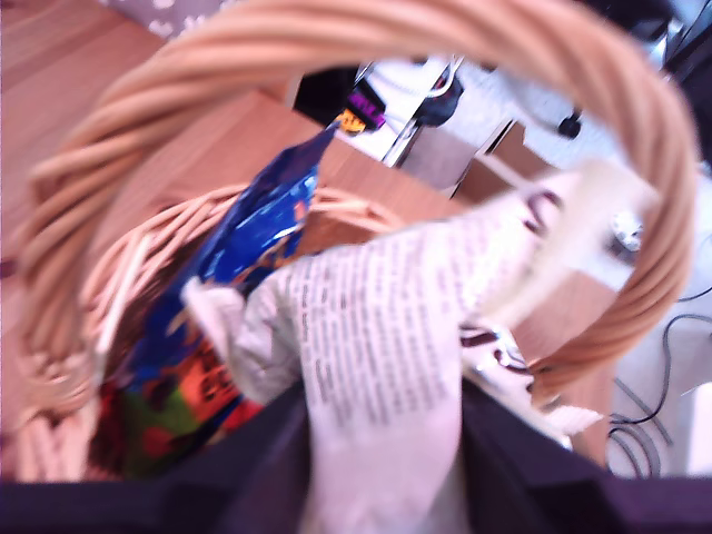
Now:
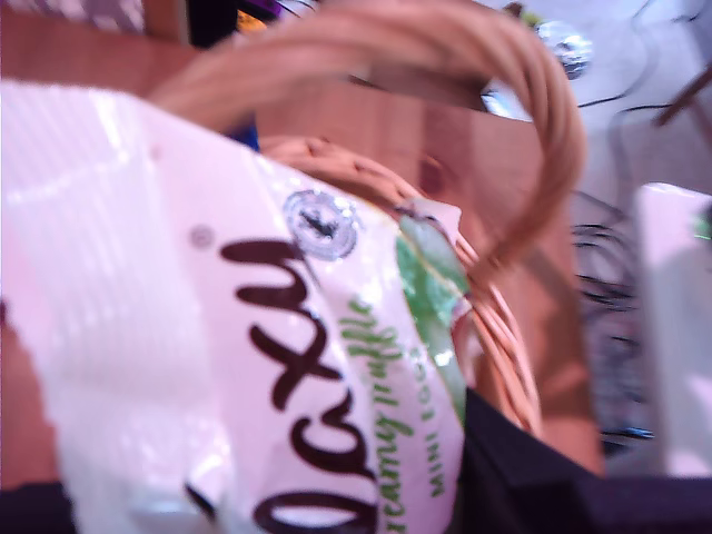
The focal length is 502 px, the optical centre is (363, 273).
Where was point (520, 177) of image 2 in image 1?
[565, 330]
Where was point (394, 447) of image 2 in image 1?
out of view
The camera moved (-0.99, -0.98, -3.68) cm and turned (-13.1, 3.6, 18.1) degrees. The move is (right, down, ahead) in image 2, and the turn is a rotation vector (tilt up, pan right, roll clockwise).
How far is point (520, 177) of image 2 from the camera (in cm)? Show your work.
Same point in image 1: (565, 330)
Lens distortion: small
Corrected for the turn = (565, 330) rotated by (13.1, -3.6, -18.1) degrees = (522, 156)
Shift in y = 156 − 177 = -21 px
Pixels from centre = 156 − 273 = -117 px
Depth = (focal length × move down − pixels from centre × move ahead) / shift = (502 × (-0.98) − (-117) × (-3.68)) / (-21) = (-491.96 − 430.56) / (-21) = -922.52 / (-21) = 43.9 cm
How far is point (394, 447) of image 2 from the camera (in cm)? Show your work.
Same point in image 1: out of view, so can't triangulate
Depth by eye ≈ 7.5 cm
